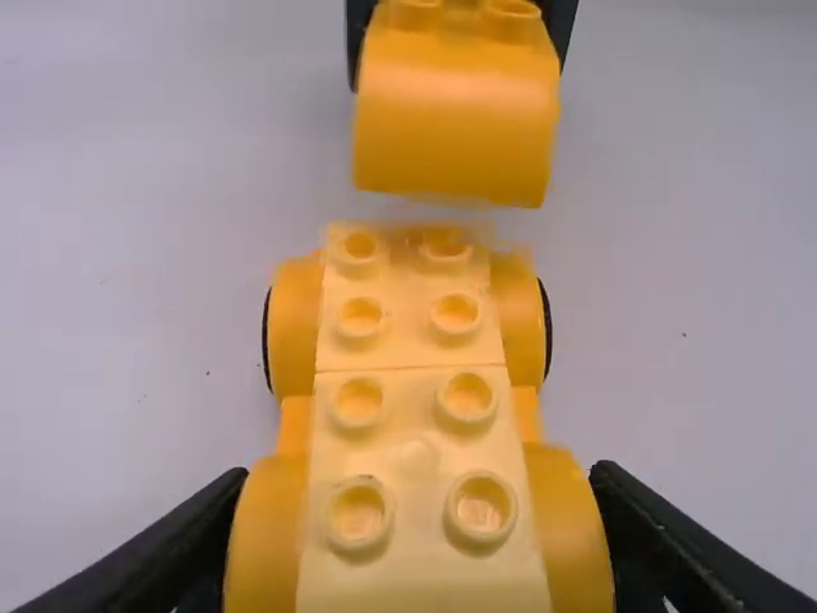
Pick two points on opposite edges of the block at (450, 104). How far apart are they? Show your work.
True size ≈ 3.3 cm
Opposite edges: (354, 104), (558, 104)
Apparent size = 558 - 354 = 204 px
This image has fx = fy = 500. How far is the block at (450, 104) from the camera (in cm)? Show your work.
Distance from the camera = focal length · true size / apparent size = 500 · 3.3 / 204 = 8.1 cm
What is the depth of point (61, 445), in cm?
11.5
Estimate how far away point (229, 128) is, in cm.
19.5
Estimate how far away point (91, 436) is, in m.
0.117
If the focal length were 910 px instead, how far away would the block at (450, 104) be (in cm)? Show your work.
Distance from the camera = focal length · true size / apparent size = 910 · 3.3 / 204 = 14.7 cm
